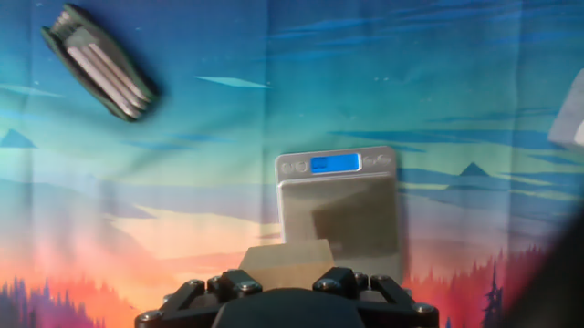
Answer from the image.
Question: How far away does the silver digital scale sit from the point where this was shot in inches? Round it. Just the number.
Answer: 14

